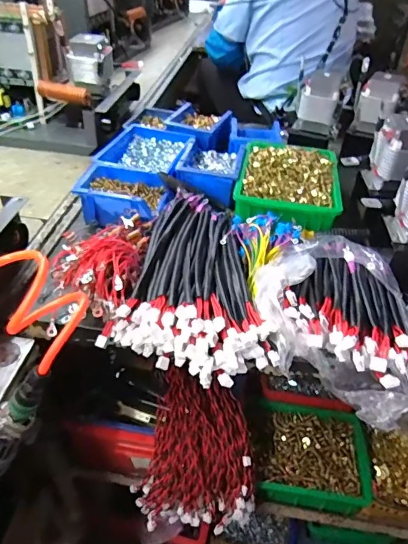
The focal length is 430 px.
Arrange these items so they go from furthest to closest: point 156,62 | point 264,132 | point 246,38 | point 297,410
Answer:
1. point 156,62
2. point 246,38
3. point 264,132
4. point 297,410

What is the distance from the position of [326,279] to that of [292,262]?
0.202 ft

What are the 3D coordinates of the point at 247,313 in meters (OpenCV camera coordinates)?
(0.055, 0.052, 0.538)

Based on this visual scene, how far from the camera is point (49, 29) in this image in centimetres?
100.5

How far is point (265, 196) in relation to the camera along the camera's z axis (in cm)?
73.5

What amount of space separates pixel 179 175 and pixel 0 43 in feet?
1.797

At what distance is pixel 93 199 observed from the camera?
2.338 ft

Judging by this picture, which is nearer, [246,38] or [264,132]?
[264,132]

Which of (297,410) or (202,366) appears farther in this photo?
(297,410)

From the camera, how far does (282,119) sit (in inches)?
53.40

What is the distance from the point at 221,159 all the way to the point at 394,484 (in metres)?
0.702

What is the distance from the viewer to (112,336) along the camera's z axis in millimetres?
548

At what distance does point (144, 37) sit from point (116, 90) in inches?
33.56

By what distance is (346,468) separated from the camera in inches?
31.53

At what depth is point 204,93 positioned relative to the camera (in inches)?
66.13

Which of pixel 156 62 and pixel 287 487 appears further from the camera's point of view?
pixel 156 62

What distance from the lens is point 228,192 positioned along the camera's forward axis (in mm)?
782

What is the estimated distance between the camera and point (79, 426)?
731 millimetres

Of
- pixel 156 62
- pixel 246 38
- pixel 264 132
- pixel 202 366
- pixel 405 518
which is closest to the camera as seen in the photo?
pixel 202 366

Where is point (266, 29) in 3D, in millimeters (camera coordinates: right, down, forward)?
(194, -754, 1340)

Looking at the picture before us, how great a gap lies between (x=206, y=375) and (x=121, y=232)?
0.876ft

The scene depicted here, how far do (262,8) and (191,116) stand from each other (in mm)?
559

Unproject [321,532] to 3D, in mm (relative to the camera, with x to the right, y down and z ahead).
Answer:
(253, 562, 928)
